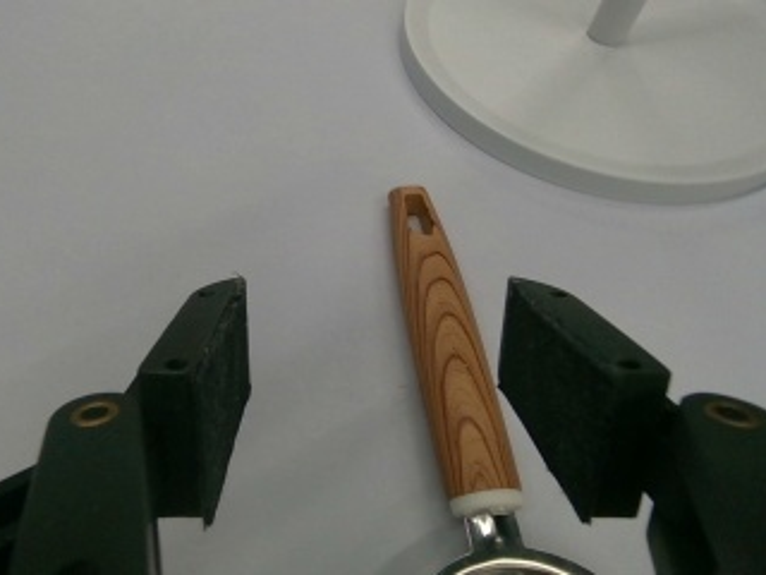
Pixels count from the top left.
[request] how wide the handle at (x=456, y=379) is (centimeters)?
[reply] I'd estimate 2.0 cm.
